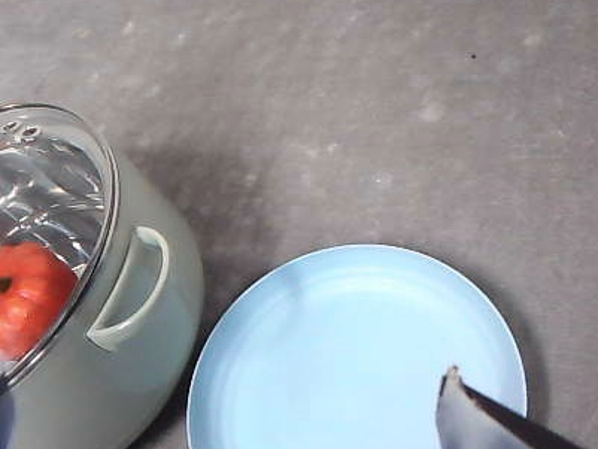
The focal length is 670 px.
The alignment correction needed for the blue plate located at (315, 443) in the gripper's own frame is 5cm to the right and 18cm down.
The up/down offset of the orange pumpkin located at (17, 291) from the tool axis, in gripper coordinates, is 10cm down.
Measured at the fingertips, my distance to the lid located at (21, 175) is 41cm.
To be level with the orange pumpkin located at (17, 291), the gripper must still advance 28cm.
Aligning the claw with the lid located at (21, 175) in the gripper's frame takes 15cm to the left and 5cm down.
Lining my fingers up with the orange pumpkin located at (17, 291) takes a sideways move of 13cm to the left.
